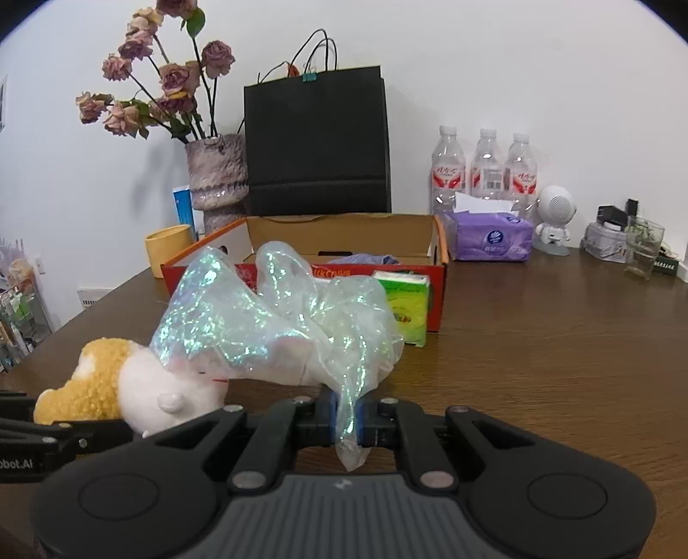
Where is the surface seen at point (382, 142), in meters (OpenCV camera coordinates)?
(0.062, -0.272, 0.465)

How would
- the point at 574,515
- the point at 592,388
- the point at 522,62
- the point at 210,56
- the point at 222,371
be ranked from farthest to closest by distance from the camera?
the point at 522,62
the point at 210,56
the point at 592,388
the point at 222,371
the point at 574,515

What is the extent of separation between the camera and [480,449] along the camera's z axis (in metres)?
0.07

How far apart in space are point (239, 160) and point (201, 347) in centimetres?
56.5

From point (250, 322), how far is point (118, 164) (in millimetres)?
971

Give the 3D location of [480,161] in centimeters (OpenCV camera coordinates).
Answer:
(25.5, -28.1, 51.4)

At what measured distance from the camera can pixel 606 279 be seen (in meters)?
0.41

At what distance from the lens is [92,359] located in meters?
0.15

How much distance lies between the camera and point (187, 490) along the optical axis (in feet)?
0.16

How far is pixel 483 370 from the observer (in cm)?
25.7

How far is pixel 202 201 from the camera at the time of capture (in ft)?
1.89

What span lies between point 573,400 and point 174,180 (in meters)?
0.91

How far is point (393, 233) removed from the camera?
49.8cm

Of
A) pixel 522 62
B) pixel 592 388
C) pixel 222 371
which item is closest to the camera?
pixel 222 371

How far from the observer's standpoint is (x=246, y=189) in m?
0.61

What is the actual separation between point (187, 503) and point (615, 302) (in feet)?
1.69

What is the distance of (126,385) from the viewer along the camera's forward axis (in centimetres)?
14.7

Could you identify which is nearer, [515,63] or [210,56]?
[210,56]

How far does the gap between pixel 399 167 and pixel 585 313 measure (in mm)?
445

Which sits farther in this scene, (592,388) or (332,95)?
(332,95)

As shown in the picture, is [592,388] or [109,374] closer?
[109,374]

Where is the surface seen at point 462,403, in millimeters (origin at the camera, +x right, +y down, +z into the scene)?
(90, 71, 226)

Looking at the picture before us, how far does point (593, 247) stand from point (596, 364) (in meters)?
0.43
